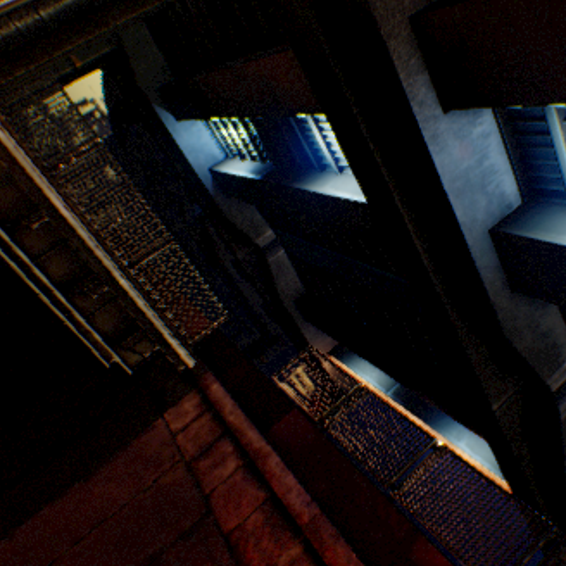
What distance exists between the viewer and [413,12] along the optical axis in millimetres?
11496

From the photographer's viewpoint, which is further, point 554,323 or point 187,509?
point 554,323

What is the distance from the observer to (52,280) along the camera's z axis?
48.6 feet

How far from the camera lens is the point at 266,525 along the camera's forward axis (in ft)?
29.5

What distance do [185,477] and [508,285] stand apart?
9406mm

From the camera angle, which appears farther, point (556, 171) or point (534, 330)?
point (534, 330)

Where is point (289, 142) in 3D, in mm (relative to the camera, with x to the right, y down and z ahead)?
(491, -6397, 25757)

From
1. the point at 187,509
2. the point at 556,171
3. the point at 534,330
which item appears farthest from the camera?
the point at 534,330

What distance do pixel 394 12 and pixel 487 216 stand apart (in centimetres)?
532

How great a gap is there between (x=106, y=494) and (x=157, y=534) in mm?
2364

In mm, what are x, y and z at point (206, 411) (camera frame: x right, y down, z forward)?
(-1590, 2883, 12729)

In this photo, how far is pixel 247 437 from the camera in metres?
10.9

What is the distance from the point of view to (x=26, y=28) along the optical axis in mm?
9843

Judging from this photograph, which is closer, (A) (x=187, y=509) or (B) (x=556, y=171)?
(A) (x=187, y=509)

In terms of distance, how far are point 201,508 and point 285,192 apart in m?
18.4

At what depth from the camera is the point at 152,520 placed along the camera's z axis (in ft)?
35.2

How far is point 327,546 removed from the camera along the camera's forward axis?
7.81 meters

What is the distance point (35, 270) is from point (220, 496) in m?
7.57

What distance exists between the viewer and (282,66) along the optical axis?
18386mm

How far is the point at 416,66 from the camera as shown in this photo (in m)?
11.8

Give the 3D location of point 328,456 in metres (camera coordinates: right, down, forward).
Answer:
(0.87, 3.10, 9.78)

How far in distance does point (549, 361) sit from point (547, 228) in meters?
5.41

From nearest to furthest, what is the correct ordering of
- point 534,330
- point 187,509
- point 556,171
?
1. point 187,509
2. point 556,171
3. point 534,330
